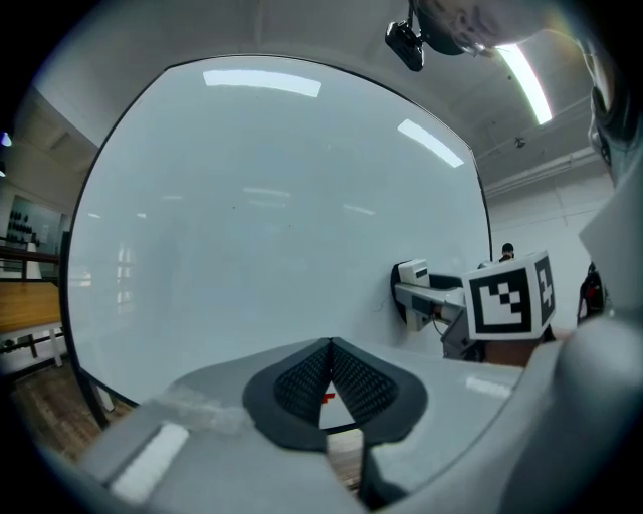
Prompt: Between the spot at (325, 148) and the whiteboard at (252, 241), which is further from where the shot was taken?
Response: the spot at (325, 148)

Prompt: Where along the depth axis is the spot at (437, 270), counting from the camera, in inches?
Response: 11.8 in

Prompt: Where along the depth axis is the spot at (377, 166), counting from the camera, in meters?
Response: 0.266 m

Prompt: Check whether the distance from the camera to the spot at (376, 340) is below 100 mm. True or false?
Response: false

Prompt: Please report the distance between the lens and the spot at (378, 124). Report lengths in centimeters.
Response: 28.0 cm

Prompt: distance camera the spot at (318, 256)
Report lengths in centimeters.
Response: 22.0 cm

